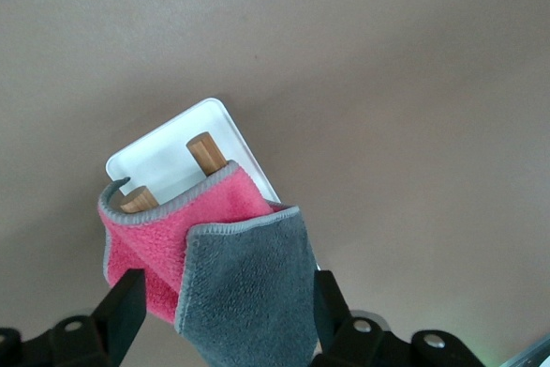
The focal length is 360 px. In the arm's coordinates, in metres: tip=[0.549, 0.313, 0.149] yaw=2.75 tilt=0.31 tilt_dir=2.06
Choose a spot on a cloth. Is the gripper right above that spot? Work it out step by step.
Cloth: at (250, 282)
Spot straight below the gripper: (223, 262)
Offset right in the image: about 0.014 m
Offset up in the image: about -0.018 m
Image right, in the arm's axes = (cos(yaw), sin(yaw)) = (cos(2.75), sin(2.75)) = (-0.924, 0.382)
Image up, in the arm's axes = (-sin(yaw), cos(yaw)) = (-0.382, -0.924)
Move = offset right * image right + offset up * image up = 0.014 * (-0.924, 0.382) + (-0.018) * (-0.382, -0.924) = (-0.006, 0.022) m
Goal = tip + move = (0.549, 0.313) + (-0.006, 0.022) = (0.543, 0.335) m
Length of the move = sqrt((-0.006)^2 + 0.022^2) = 0.023 m
Lined up (within 0.02 m)? 0.023 >= 0.02, so no
